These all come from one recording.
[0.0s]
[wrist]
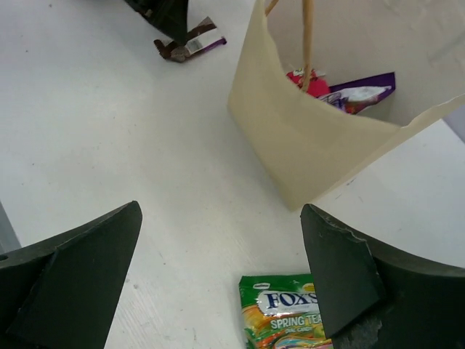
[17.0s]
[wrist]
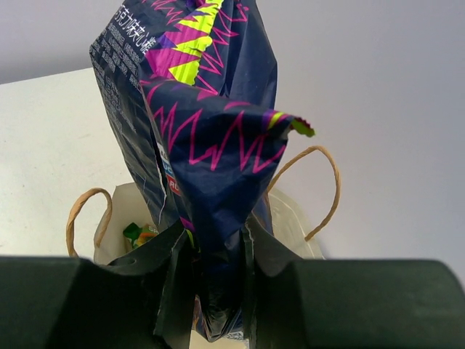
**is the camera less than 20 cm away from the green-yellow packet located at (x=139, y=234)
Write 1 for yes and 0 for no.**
0

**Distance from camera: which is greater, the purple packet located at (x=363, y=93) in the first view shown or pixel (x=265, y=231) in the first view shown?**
Pixel (x=265, y=231) in the first view shown is farther.

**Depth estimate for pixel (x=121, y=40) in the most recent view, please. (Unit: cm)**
Estimated at 12.1 cm.

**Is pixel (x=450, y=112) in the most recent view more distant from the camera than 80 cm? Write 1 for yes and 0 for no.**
0

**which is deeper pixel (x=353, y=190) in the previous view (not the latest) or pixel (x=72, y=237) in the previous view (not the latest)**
That would be pixel (x=353, y=190) in the previous view (not the latest).

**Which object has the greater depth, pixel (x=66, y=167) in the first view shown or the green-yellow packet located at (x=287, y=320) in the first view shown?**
Pixel (x=66, y=167) in the first view shown.

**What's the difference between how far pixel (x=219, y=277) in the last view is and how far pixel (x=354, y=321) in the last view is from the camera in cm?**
Roughly 6.4 cm.

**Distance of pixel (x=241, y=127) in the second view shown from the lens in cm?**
It's about 6.6 cm away.

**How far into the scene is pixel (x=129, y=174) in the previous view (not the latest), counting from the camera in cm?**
Looks like 43.9 cm.

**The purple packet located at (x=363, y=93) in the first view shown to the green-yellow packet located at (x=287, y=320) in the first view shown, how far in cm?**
They're about 29.5 cm apart.

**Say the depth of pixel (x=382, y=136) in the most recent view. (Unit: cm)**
Pixel (x=382, y=136) in the most recent view sits about 41.1 cm away.

